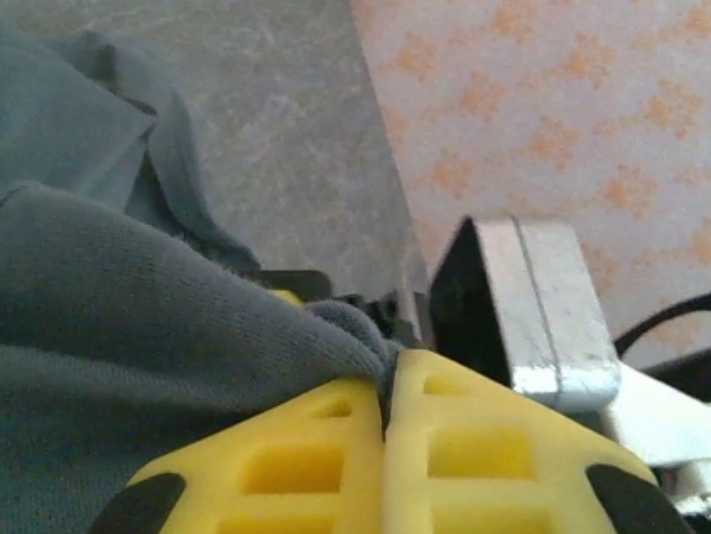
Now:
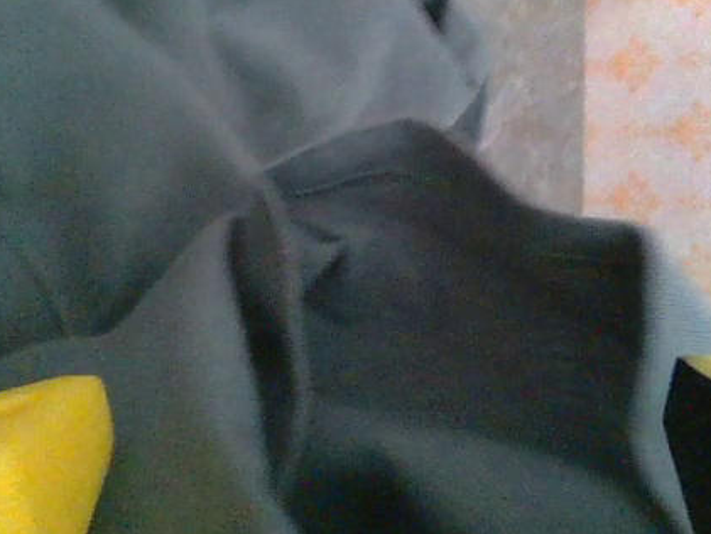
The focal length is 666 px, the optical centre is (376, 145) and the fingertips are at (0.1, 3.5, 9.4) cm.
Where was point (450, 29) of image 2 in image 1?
[120, 72]
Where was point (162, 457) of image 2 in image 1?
out of view
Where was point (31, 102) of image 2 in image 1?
out of view
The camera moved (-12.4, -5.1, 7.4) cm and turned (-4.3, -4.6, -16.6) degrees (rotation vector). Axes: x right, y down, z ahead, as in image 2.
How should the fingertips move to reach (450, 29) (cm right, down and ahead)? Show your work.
Same point in image 1: (120, 72)
Lens distortion: small
Without the rotation = (120, 72) rotated by (4.3, 4.6, 16.6) degrees = (214, -38)
Shift in x = 214 - 450 = -236 px
Pixels from centre = 214 - 376 = -162 px
Depth = (focal length × move right - pixels from centre × move ahead) / shift = (666 × (-12.4) - (-162) × 7.4) / (-236) = (-8258.4 - (-1198.8)) / (-236) = -7059.6 / (-236) = 29.9 cm
Right of the camera = (x - centre x) × depth / focal length = (450 - 376) × 29.9 / 666 = 3.3 cm
Down from the camera = (y - centre y) × depth / focal length = (29 - 145) × 29.9 / 666 = -5.2 cm
Offset = (right, down, depth) - fingertips = (3.3, -5.2, 29.9) - (0.1, 3.5, 9.4) = (3.2, -8.7, 20.5) cm
Is that point where the fingertips would close? no
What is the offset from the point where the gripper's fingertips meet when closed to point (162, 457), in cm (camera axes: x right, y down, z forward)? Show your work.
Same point in image 1: out of view, so can't triangulate
Depth ≈ 10.3 cm
Right of the camera = (x - centre x) × depth / focal length = (162 - 376) × 10.3 / 666 = -3.3 cm
Down from the camera = (y - centre y) × depth / focal length = (457 - 145) × 10.3 / 666 = 4.8 cm
Offset = (right, down, depth) - fingertips = (-3.3, 4.8, 10.3) - (0.1, 3.5, 9.4) = (-3.4, 1.3, 0.9) cm
Is that point where the fingertips would close? maybe
